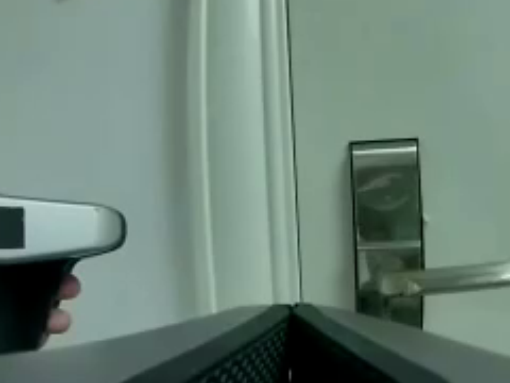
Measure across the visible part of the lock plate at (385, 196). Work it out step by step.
True span ≈ 6.9 cm
Edges: (354, 235), (424, 232)
Span in the image = sqrt((424 - 354)^2 + (235 - 232)^2) = 70 px
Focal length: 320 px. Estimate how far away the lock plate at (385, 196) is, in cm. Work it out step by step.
Depth = focal length * true span / span in the image = 320 * 6.9 / 70 = 31.5 cm
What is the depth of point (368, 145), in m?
0.316
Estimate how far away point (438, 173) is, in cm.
29.8
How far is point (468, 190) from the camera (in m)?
0.289
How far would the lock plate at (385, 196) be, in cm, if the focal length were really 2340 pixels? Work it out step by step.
Depth = focal length * true span / span in the image = 2340 * 6.9 / 70 = 230.7 cm
